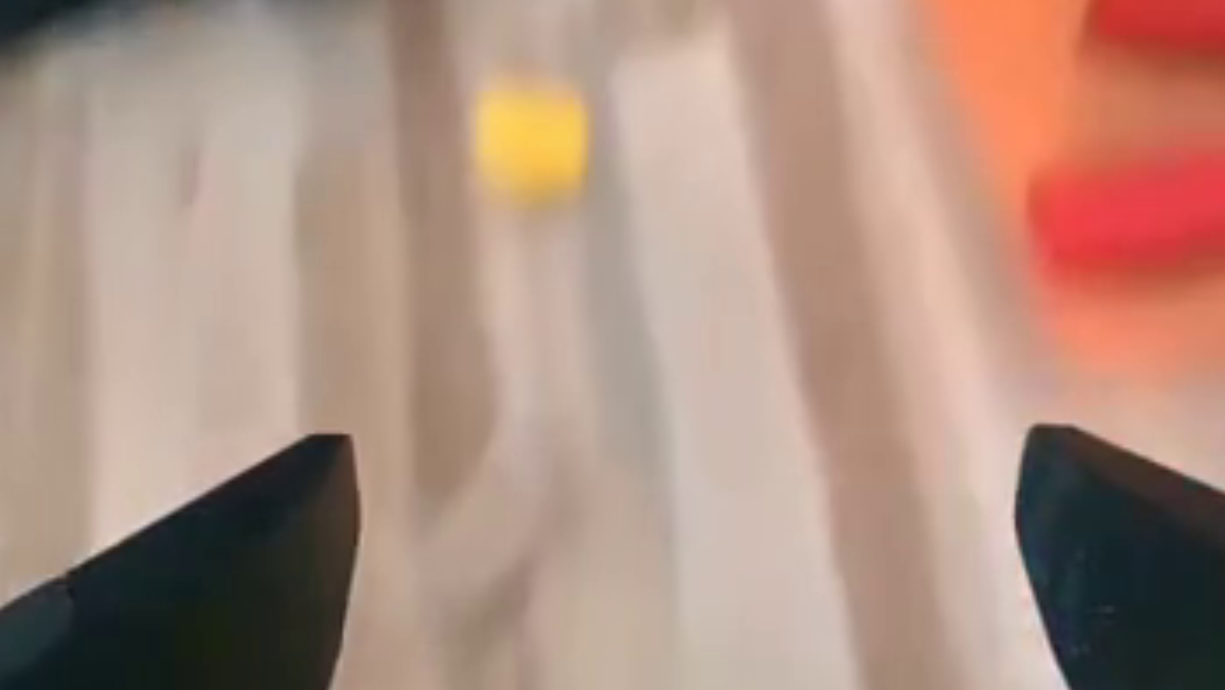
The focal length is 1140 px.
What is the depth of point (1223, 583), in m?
0.076
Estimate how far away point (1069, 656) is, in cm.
9.6
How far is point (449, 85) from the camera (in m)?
0.435
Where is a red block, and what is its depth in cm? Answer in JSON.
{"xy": [1184, 208], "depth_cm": 31.3}
